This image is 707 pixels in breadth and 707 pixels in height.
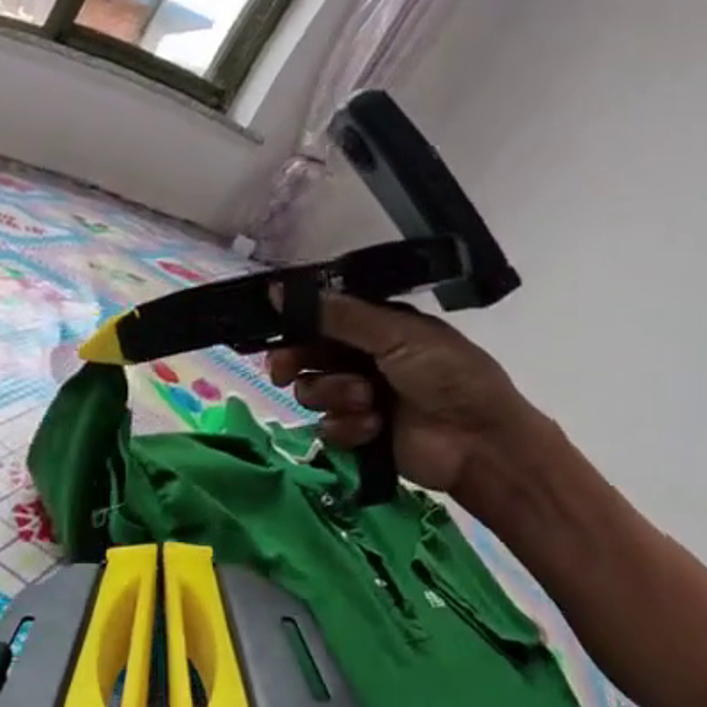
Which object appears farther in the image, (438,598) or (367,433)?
(438,598)

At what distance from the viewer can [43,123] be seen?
4.494ft

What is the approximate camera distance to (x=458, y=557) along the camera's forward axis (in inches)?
24.48

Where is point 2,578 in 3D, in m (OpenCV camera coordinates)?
(-0.192, 0.115, 0.207)

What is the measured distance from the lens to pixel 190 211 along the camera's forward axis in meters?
1.80

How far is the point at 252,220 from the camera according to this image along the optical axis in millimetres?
1883

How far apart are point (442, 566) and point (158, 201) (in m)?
1.58

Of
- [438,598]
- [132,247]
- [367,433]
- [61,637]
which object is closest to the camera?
[61,637]

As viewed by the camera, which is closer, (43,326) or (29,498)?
(29,498)

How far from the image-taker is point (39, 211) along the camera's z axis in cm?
96.3

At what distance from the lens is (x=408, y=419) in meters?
0.24

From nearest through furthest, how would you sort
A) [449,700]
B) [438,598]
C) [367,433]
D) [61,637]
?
[61,637] → [367,433] → [449,700] → [438,598]

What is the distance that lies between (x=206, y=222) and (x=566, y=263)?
3.982 ft

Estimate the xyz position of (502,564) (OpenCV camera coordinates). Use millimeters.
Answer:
(255, 308, 764)

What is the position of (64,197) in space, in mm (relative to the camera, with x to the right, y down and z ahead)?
(-713, -476, 1221)

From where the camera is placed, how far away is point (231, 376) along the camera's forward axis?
2.260 ft

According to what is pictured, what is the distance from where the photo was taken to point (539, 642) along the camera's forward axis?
575 mm

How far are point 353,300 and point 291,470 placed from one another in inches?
13.20

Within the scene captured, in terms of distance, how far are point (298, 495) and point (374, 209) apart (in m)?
1.82

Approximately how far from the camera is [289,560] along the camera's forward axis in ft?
1.26

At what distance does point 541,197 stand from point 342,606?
1.65 m

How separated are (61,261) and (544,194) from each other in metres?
1.52

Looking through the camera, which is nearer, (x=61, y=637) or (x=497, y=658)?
(x=61, y=637)
